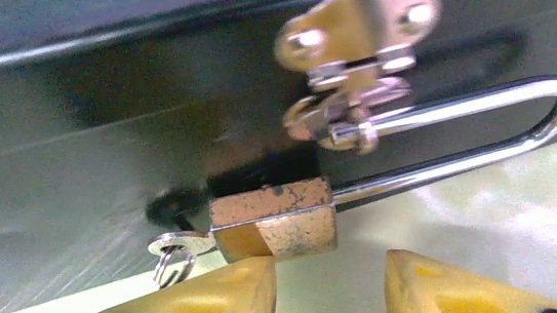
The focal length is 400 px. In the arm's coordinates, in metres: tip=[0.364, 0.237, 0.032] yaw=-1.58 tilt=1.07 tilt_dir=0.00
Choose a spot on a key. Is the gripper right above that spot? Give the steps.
Key: at (178, 249)
Going straight down, the gripper lands at: (331, 292)
Offset right in the image ~ -0.038 m
Offset up in the image ~ 0.007 m
Image right, in the arm's axes = (cos(yaw), sin(yaw)) = (cos(-1.58), sin(-1.58)) = (-0.009, -1.000)
Image up, in the arm's axes = (-sin(yaw), cos(yaw)) = (1.000, -0.009)
Move = offset right * image right + offset up * image up = -0.038 * (-0.009, -1.000) + 0.007 * (1.000, -0.009) = (0.007, 0.038) m
New position = tip + move = (0.364, 0.237) + (0.007, 0.038) = (0.371, 0.275) m
Length of the move = sqrt(0.007**2 + 0.038**2) = 0.039 m
Lined up (within 0.02 m)? 0.039 >= 0.02, so no
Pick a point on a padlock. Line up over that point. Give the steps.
Padlock: at (274, 221)
Going straight down, the gripper lands at: (331, 292)
Offset right in the image ~ -0.011 m
Offset up in the image ~ 0.005 m
Image right, in the arm's axes = (cos(yaw), sin(yaw)) = (cos(-1.58), sin(-1.58)) = (-0.009, -1.000)
Image up, in the arm's axes = (-sin(yaw), cos(yaw)) = (1.000, -0.009)
Move = offset right * image right + offset up * image up = -0.011 * (-0.009, -1.000) + 0.005 * (1.000, -0.009) = (0.005, 0.011) m
New position = tip + move = (0.364, 0.237) + (0.005, 0.011) = (0.369, 0.248) m
Length of the move = sqrt(0.005**2 + 0.011**2) = 0.012 m
Lined up before the move (within 0.02 m)? 0.012 < 0.02, so yes
